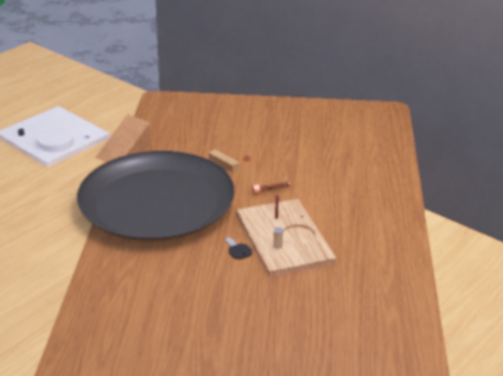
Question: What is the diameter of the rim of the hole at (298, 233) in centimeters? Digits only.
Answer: 4.3

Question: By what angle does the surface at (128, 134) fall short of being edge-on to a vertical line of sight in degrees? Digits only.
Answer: 63

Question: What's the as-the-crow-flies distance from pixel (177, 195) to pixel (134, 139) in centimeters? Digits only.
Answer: 13.7

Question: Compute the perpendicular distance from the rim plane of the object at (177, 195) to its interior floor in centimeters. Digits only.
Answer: 1.8

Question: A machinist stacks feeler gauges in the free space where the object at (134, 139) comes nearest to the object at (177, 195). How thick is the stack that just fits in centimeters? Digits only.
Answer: 1.7

